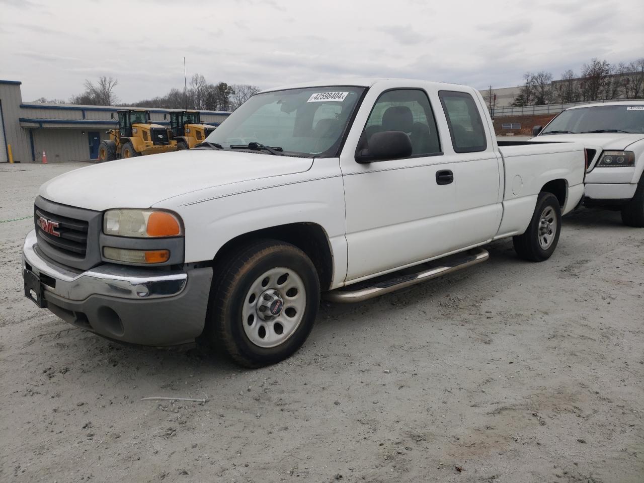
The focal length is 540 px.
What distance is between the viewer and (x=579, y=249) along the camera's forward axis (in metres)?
6.86

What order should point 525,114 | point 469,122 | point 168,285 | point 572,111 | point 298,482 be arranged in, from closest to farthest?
point 298,482, point 168,285, point 469,122, point 572,111, point 525,114

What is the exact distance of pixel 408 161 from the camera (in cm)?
427

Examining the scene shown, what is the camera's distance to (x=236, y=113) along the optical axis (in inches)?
192

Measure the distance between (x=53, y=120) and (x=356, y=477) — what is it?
40178 millimetres

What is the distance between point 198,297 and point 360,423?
45.2 inches

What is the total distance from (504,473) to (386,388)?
0.96 m

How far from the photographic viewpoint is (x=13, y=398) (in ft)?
10.6

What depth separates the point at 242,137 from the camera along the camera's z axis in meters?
4.41

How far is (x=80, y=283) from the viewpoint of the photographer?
3061 millimetres

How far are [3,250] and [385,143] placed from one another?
524 cm

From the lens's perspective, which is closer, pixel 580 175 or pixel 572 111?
pixel 580 175

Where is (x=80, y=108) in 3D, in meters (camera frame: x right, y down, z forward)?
(-17.49, -9.61, 38.84)

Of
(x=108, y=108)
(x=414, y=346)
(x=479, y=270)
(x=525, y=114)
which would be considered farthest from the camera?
(x=525, y=114)

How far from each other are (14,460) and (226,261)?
1.48 meters

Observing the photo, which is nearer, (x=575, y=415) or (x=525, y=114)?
(x=575, y=415)

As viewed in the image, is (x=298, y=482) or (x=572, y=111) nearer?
(x=298, y=482)

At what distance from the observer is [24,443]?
2.78 metres

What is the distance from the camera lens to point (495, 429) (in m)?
2.85

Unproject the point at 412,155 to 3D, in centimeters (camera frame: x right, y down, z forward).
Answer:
(74, -70, 435)

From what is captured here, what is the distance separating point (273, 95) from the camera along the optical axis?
4.76m

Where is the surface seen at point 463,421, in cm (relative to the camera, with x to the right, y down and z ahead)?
(77, 99, 294)

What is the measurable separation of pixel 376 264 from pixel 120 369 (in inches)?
77.3
